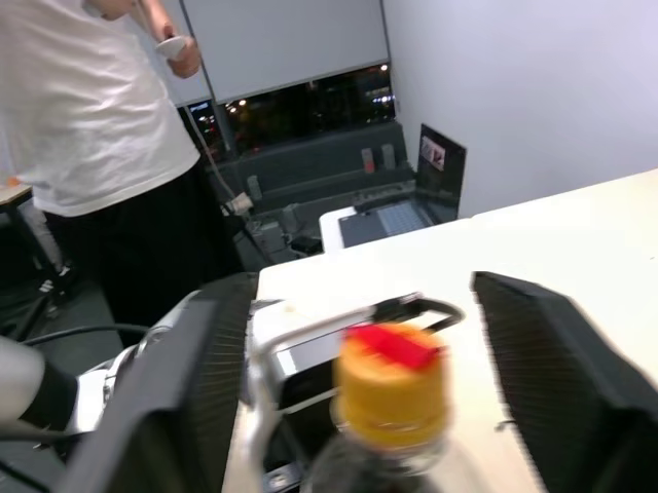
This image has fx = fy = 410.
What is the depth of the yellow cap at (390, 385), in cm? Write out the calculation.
Physical size ~ 3.1 cm
Edge pixels: (388, 323), (392, 446)
Apparent size = sqrt((392 - 388)**2 + (446 - 323)**2) = 123 px
Depth = focal length * physical size / apparent size = 410 * 3.1 / 123 = 10.3 cm
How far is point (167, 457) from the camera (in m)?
0.07
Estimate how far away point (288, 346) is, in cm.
13.9
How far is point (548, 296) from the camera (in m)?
0.08
